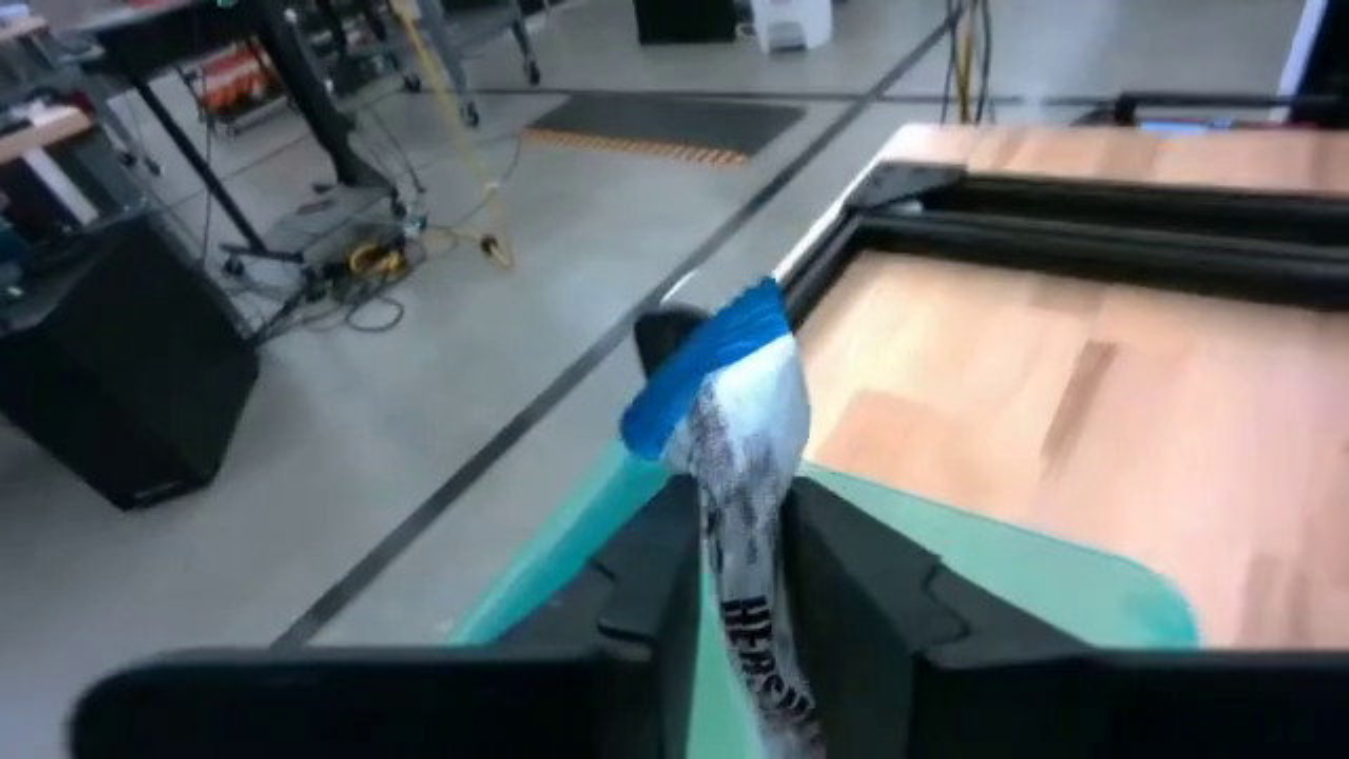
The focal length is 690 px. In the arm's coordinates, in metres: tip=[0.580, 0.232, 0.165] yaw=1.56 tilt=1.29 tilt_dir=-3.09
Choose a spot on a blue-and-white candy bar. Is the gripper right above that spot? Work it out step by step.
Blue-and-white candy bar: at (736, 431)
Spot straight below the gripper: (743, 504)
Gap right in the image ~ 0.001 m
Gap up in the image ~ -0.001 m
Image right, in the arm's axes = (cos(yaw), sin(yaw)) = (cos(1.56), sin(1.56)) = (0.011, 1.000)
Image up, in the arm's axes = (-sin(yaw), cos(yaw)) = (-1.000, 0.011)
Move = gap right * image right + gap up * image up = 0.001 * (0.011, 1.000) + (-0.001) * (-1.000, 0.011) = (0.001, 0.001) m
New position = tip + move = (0.580, 0.232) + (0.001, 0.001) = (0.581, 0.233) m
Distance to move = sqrt(0.001**2 + 0.001**2) = 0.001 m
Lined up (within 0.02 m)? 0.001 < 0.02, so yes
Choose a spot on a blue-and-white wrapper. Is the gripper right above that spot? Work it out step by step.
Blue-and-white wrapper: at (753, 631)
Spot straight below the gripper: (743, 504)
Gap right in the image ~ -0.002 m
Gap up in the image ~ -0.017 m
Image right, in the arm's axes = (cos(yaw), sin(yaw)) = (cos(1.56), sin(1.56)) = (0.011, 1.000)
Image up, in the arm's axes = (-sin(yaw), cos(yaw)) = (-1.000, 0.011)
Move = gap right * image right + gap up * image up = -0.002 * (0.011, 1.000) + (-0.017) * (-1.000, 0.011) = (0.017, -0.002) m
New position = tip + move = (0.580, 0.232) + (0.017, -0.002) = (0.597, 0.230) m
Distance to move = sqrt(0.017**2 + (-0.002)**2) = 0.017 m
Lined up (within 0.02 m)? 0.017 < 0.02, so yes
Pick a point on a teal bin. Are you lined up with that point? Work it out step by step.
Teal bin: at (1012, 570)
Spot straight below the gripper: (743, 504)
Gap right in the image ~ 0.066 m
Gap up in the image ~ 0.053 m, ignoring height (the point only appears below the landing spot because of the viewpoint)
Image right, in the arm's axes = (cos(yaw), sin(yaw)) = (cos(1.56), sin(1.56)) = (0.011, 1.000)
Image up, in the arm's axes = (-sin(yaw), cos(yaw)) = (-1.000, 0.011)
Move = gap right * image right + gap up * image up = 0.066 * (0.011, 1.000) + 0.053 * (-1.000, 0.011) = (-0.052, 0.067) m
New position = tip + move = (0.580, 0.232) + (-0.052, 0.067) = (0.528, 0.299) m
Distance to move = sqrt((-0.052)**2 + 0.067**2) = 0.085 m
Lined up (within 0.02 m)? 0.085 >= 0.02, so no
